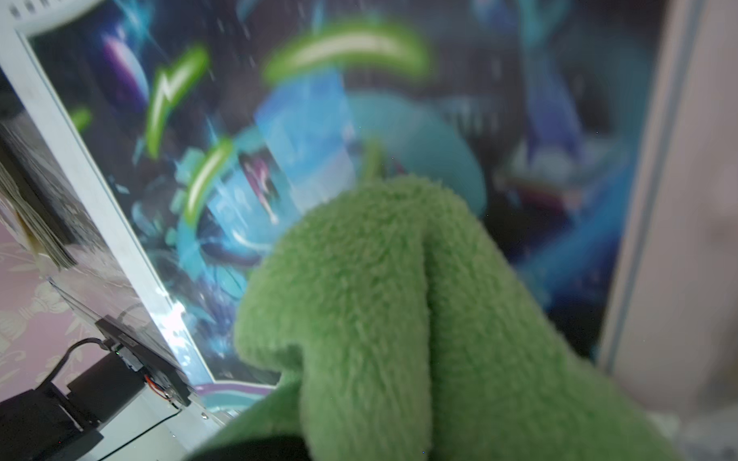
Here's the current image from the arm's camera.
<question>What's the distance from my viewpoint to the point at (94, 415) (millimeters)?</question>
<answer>319 mm</answer>
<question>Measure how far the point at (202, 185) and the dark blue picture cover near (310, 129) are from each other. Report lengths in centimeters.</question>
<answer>5 cm</answer>
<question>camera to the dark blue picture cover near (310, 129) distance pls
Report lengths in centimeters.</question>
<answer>6 cm</answer>
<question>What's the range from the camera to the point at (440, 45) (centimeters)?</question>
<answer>5 cm</answer>
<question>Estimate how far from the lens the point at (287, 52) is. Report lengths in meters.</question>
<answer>0.06 m</answer>
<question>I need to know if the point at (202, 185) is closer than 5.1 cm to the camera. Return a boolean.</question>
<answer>false</answer>
